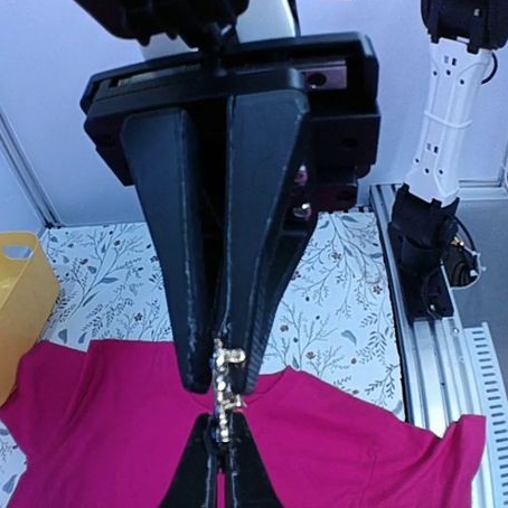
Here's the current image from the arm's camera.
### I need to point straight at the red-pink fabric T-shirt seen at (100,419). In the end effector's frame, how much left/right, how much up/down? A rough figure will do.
16 cm left / 32 cm down

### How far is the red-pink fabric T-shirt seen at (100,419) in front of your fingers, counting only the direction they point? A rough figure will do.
24 cm

